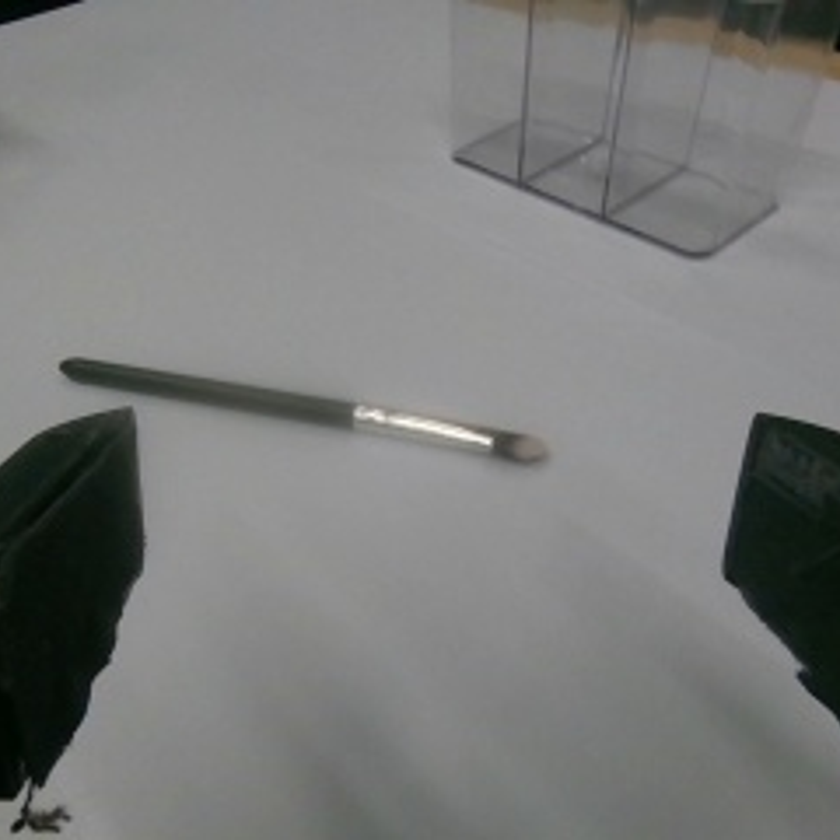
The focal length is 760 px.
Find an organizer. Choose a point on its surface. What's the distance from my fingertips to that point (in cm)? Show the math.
Where the fingertips would meet: pixel (418, 477), depth ≈ 11.2 cm
Organizer: pixel (635, 99), depth ≈ 25.3 cm
Ahead = object depth - fingertip depth = 25.3 - 11.2 = 14.1 cm
Right of the fingertips ≈ 8.4 cm
Down from the fingertips ≈ -11.6 cm
Straight-line distance = √(ahead² + right² + down²) = √(14.1² + 8.4² + (-11.6)²) = 20.1 cm
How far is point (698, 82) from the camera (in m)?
0.233
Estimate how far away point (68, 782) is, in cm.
15.7
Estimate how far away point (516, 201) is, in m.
0.307
